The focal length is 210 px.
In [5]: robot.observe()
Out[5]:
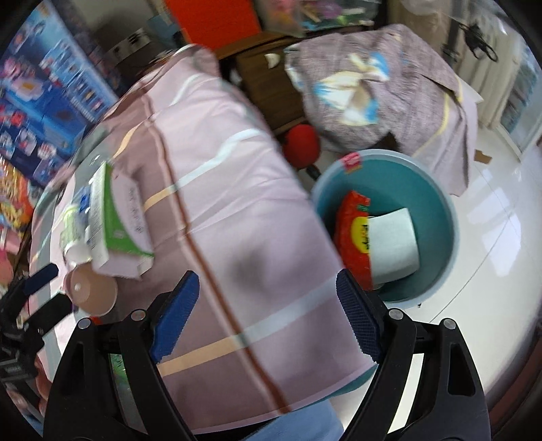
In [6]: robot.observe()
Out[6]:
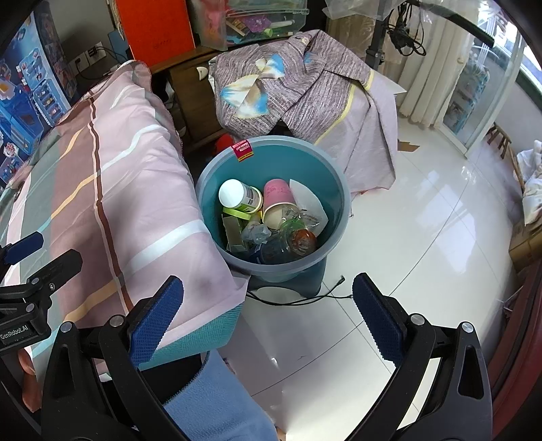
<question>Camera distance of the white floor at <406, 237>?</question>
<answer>70.8 centimeters.</answer>
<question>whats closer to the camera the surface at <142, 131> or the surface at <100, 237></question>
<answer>The surface at <100, 237>.</answer>
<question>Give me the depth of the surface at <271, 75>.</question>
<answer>31.8 centimeters.</answer>
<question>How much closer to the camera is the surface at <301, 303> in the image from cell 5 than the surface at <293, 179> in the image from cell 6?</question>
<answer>25.2 centimeters.</answer>
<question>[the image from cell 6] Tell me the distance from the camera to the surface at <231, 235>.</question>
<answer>37.0 centimeters.</answer>
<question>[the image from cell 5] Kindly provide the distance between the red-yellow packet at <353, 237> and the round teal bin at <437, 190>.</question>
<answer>17.7 centimeters.</answer>
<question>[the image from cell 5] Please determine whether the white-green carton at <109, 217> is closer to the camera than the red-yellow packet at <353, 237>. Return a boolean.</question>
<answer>True</answer>
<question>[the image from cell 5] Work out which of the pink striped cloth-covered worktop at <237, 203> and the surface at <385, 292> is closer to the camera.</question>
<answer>The pink striped cloth-covered worktop at <237, 203>.</answer>
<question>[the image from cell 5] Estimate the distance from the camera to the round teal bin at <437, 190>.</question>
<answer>24.0 centimeters.</answer>
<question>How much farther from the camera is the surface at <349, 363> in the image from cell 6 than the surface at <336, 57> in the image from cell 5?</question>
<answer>22.9 centimeters.</answer>
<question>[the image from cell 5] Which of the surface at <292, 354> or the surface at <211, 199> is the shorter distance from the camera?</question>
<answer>The surface at <292, 354>.</answer>
